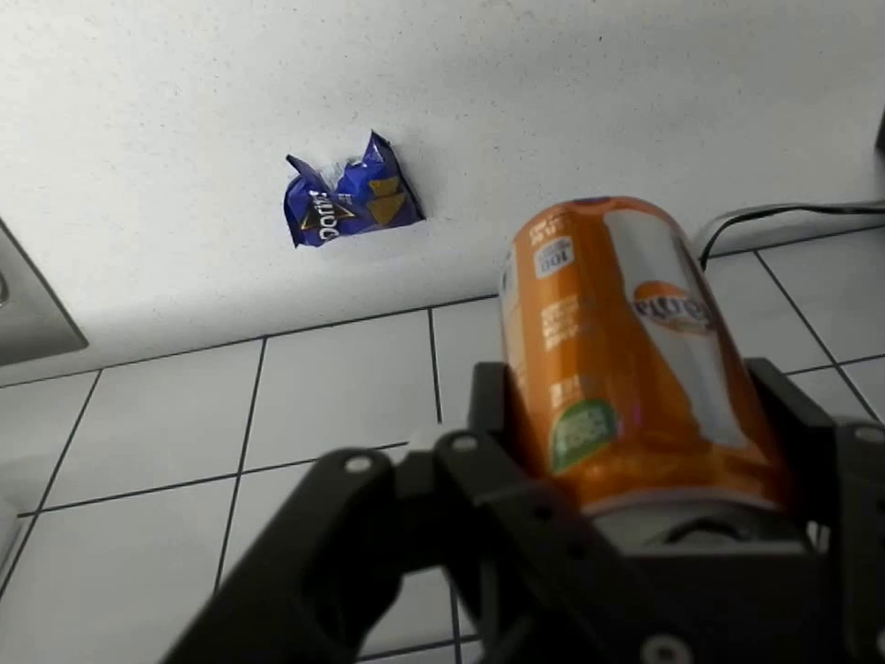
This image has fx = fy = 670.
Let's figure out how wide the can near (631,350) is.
49 millimeters
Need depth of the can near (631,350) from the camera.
135 millimeters
